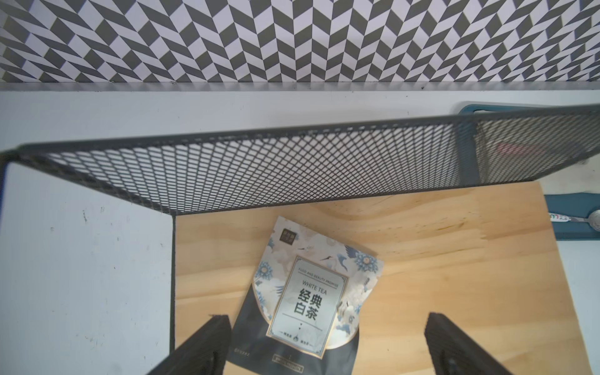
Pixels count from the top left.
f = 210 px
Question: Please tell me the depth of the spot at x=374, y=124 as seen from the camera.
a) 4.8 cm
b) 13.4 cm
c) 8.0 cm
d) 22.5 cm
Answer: c

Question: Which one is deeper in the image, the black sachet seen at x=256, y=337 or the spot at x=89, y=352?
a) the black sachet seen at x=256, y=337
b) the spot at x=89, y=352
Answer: b

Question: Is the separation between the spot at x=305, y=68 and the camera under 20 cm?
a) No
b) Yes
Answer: a

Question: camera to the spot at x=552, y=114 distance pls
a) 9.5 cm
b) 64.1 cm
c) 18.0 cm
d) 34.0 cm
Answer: a

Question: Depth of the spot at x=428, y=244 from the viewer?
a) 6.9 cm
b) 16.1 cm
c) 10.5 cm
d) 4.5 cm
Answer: b

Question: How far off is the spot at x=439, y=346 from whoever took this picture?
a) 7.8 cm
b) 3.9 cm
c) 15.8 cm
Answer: a

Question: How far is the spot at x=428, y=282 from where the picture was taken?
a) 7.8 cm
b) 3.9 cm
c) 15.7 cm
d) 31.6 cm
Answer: c

